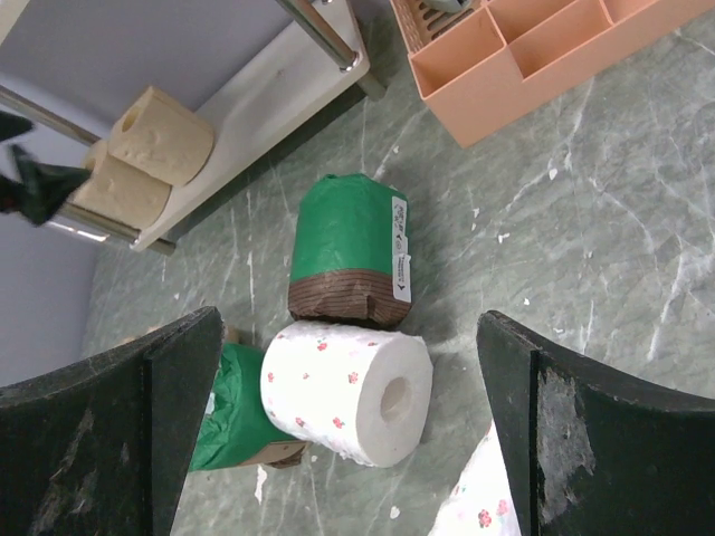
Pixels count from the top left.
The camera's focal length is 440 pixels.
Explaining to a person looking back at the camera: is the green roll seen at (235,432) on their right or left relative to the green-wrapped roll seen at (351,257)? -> right
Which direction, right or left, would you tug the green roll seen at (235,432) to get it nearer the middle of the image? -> right
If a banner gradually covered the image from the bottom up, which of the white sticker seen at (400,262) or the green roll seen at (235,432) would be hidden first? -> the green roll
